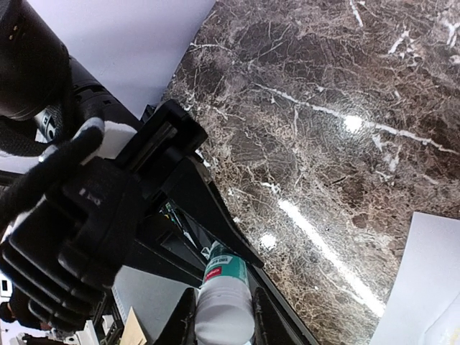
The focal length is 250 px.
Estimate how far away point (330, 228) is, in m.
0.240
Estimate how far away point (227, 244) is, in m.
0.129
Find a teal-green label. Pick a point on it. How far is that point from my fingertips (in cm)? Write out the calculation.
Where the fingertips would meet: pixel (224, 298), depth ~ 9.4 cm
Teal-green label: pixel (224, 264), depth ~ 11.6 cm
Forward = object depth - fingertip depth = 11.6 - 9.4 = 2.2 cm
Right of the fingertips ~ 0.0 cm
Down from the fingertips ~ -0.7 cm
Straight-line distance = sqrt(forward**2 + right**2 + down**2) = sqrt(2.2**2 + 0.0**2 + (-0.7)**2) = 2.3 cm
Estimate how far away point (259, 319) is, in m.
0.069
